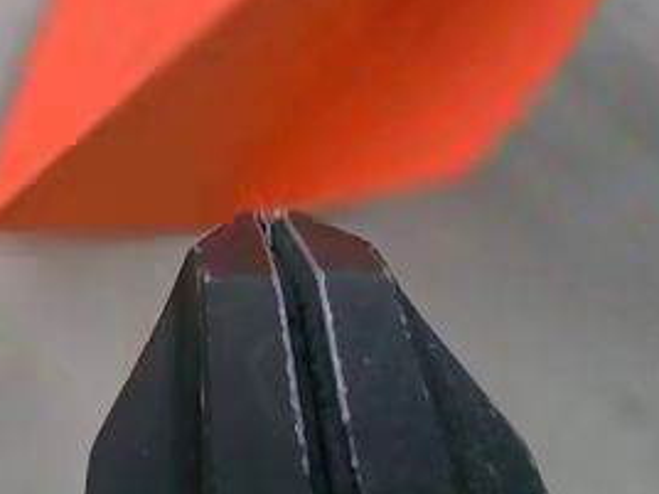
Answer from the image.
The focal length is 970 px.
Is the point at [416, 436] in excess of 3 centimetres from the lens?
Yep
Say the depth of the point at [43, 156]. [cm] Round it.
About 17 centimetres
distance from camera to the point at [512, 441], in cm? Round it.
About 7 centimetres
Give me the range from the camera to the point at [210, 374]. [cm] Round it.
About 7 centimetres
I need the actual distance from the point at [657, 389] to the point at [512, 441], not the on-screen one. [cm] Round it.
About 16 centimetres
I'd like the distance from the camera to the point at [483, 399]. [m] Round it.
About 0.07 metres
